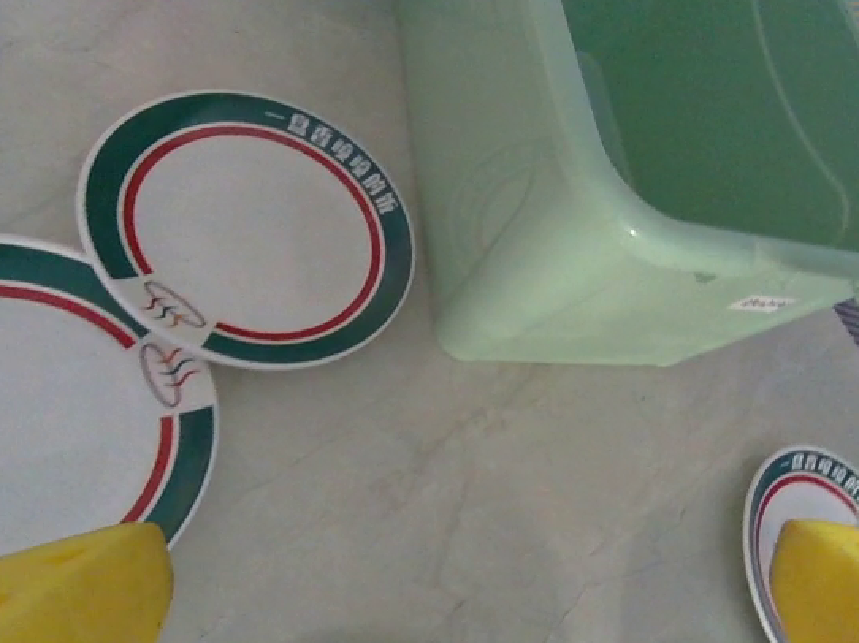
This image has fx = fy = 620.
Query: Give me the side offset to the bin near [680, 146], measured from the fingertips. (in cm)
Result: For the bin near [680, 146]: 16.0 cm right.
Query: how far ahead along the gripper direction is the bin near [680, 146]
(in cm)
Result: The bin near [680, 146]: 40.0 cm.
